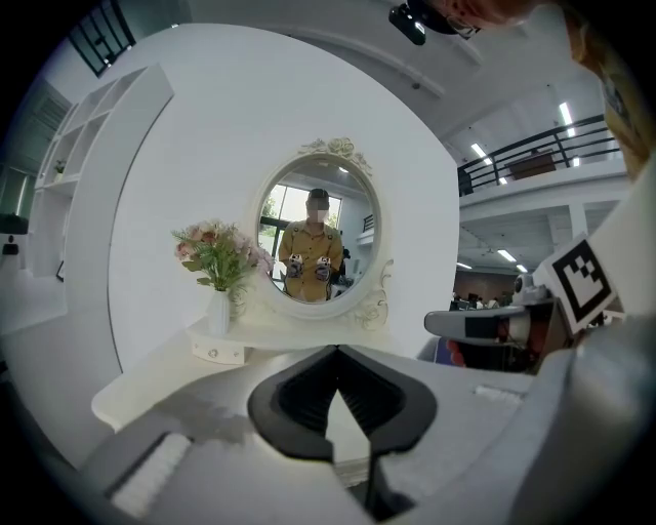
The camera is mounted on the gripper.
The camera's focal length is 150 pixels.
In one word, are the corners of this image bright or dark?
Dark

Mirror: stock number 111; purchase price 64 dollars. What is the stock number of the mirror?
The mirror's stock number is 111.

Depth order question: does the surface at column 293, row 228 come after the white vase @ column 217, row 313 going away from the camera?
Yep.

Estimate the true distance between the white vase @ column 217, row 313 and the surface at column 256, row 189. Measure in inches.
15.9 inches.

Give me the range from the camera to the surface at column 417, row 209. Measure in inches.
26.3 inches.

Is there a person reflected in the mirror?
Yes, a person can be seen in the mirror.

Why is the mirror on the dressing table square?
It's not square; it's rounded.

